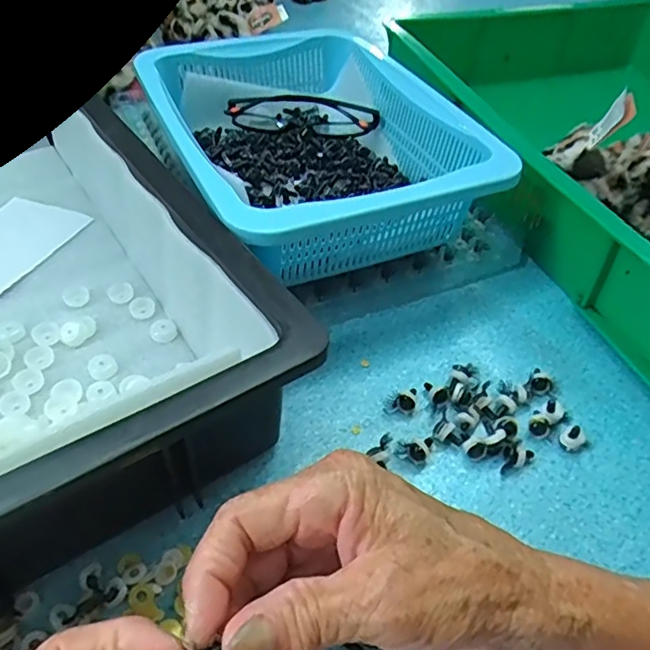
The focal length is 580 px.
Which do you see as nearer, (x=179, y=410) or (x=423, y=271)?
(x=179, y=410)

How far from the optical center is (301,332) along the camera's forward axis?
269mm

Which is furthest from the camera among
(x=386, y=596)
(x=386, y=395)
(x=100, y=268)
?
(x=100, y=268)

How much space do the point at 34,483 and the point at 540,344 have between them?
12.52 inches

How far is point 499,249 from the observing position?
1.540 ft

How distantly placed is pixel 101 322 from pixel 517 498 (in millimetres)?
278

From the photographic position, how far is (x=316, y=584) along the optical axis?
200mm

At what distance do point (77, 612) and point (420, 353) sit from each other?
0.24m

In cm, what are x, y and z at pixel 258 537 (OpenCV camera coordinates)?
(-2.3, 7.4, 20.2)

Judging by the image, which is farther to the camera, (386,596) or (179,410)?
(179,410)

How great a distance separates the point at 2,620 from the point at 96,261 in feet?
0.80

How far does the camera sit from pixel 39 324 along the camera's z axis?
0.37m

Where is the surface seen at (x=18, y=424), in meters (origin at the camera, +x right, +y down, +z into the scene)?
(-0.167, 0.054, 0.314)

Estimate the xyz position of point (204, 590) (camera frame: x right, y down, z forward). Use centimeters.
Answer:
(-3.9, 8.7, 19.0)

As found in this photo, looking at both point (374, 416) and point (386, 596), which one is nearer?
point (386, 596)

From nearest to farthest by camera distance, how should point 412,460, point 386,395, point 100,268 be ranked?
point 412,460 < point 386,395 < point 100,268

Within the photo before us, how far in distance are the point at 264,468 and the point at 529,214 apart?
286 mm

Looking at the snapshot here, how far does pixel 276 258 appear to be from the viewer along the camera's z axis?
368 millimetres

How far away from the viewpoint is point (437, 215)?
39.7cm

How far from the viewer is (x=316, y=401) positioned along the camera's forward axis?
1.172 feet

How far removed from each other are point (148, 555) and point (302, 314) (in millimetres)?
141

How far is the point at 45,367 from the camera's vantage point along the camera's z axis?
0.35 meters

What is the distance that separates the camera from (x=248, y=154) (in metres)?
0.47
